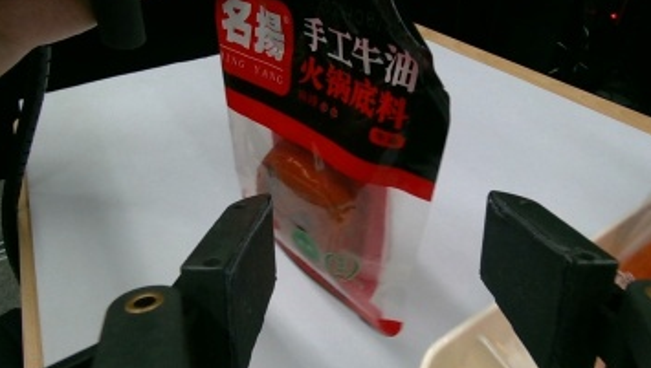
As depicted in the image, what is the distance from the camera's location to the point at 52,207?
0.329m

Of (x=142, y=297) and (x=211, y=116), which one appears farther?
(x=211, y=116)

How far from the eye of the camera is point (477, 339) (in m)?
0.155

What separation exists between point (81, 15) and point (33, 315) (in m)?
0.184

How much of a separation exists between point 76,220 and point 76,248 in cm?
3.2

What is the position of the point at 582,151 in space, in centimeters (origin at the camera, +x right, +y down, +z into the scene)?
(23.4, -3.0, 35.1)

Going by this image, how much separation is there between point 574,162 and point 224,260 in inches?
14.20

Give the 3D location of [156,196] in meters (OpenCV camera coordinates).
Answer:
(-0.137, 0.011, 0.332)

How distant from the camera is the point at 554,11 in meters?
1.400

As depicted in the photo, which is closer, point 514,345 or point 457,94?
point 514,345

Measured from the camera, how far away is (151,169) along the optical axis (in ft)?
1.183

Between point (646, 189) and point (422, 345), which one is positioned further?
point (646, 189)

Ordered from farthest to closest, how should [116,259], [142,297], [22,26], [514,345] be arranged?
[116,259], [22,26], [514,345], [142,297]

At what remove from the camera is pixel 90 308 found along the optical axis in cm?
25.1

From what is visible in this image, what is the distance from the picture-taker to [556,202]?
0.985ft

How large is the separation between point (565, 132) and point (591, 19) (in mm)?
1642

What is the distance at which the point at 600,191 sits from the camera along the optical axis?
1.006 feet

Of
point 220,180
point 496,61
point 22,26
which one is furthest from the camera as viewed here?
point 496,61

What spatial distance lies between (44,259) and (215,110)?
214 millimetres

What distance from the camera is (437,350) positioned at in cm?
15.7

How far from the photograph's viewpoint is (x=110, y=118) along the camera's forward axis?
0.434 metres

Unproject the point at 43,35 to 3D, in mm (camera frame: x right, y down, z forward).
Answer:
(-159, -84, 234)

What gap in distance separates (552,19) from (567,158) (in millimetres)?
1362
